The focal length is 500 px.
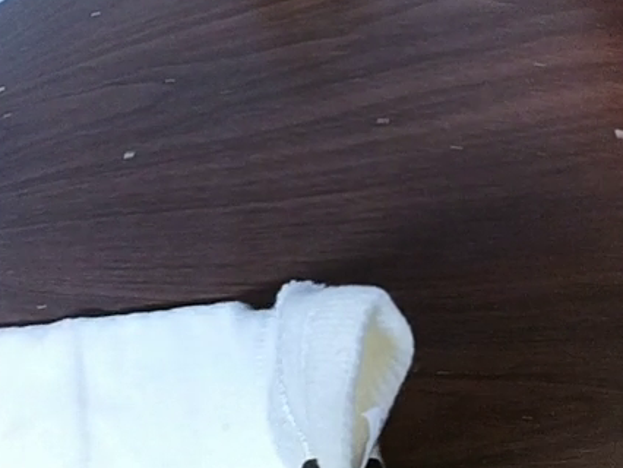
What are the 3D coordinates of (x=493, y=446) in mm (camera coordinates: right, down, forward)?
(65, 78, 162)

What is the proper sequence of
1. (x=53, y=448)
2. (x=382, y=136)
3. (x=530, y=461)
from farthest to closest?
(x=53, y=448)
(x=382, y=136)
(x=530, y=461)

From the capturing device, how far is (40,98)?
0.364m

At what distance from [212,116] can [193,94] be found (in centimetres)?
2.5

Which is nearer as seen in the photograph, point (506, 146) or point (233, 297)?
point (506, 146)

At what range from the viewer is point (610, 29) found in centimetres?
18.6

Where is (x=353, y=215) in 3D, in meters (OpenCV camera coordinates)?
(0.018, -0.008, 0.213)

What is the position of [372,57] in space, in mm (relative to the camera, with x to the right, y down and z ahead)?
(30, -87, 234)

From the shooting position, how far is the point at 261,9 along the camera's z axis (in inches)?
11.00

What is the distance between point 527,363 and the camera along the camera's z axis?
0.166m

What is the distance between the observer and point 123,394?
0.228 m

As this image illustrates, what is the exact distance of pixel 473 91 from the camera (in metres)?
0.207

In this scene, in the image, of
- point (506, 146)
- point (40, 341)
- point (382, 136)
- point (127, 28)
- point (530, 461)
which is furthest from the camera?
point (127, 28)

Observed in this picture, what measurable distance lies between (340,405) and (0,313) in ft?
1.024

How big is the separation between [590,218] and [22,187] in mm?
366

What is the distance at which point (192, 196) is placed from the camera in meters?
0.255

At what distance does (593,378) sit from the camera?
15.4 cm

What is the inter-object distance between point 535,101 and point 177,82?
0.679 feet

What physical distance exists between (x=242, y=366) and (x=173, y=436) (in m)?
0.050

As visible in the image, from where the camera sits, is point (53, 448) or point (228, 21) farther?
point (228, 21)

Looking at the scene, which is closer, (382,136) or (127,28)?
(382,136)

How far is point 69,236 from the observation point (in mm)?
290

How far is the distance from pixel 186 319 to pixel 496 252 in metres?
0.142
